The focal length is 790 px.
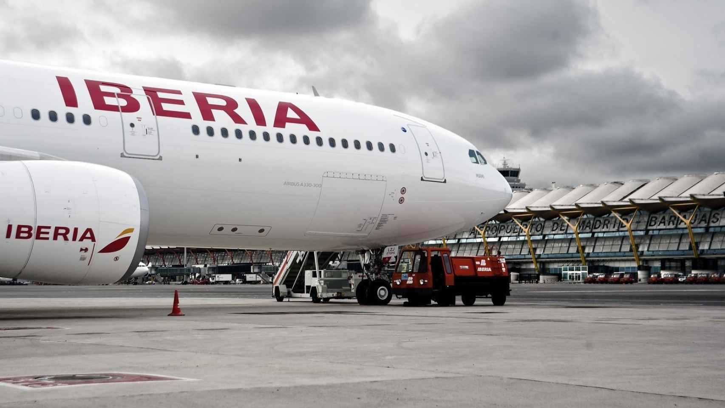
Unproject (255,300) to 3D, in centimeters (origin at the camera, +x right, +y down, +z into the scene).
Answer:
(-432, 389, 3172)

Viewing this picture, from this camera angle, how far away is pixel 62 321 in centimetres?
1570

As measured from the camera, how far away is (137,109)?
17406mm

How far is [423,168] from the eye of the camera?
22578mm

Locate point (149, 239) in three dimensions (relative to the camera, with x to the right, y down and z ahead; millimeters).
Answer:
(-5315, 895, 19578)

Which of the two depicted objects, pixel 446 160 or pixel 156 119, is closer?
pixel 156 119

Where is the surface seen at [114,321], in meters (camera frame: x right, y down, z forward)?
(-4.85, 2.30, 15.34)

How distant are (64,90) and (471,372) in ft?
41.3

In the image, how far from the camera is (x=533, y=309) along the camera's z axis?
832 inches

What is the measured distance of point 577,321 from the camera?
15320 mm

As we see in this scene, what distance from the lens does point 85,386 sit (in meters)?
6.24

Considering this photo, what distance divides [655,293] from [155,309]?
27.5 m

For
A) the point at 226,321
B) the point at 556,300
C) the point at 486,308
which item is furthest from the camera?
the point at 556,300

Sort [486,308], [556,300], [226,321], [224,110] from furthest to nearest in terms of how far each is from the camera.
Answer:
1. [556,300]
2. [486,308]
3. [224,110]
4. [226,321]

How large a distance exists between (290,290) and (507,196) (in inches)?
369

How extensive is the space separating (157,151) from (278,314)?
4654 millimetres

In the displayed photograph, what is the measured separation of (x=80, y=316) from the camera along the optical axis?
17.6 m

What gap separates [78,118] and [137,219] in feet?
9.49

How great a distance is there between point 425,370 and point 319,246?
15653 mm

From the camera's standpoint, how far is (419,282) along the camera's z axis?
931 inches

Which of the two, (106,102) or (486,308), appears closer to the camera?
(106,102)

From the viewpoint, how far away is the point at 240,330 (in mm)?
12508

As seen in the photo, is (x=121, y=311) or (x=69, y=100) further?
(x=121, y=311)
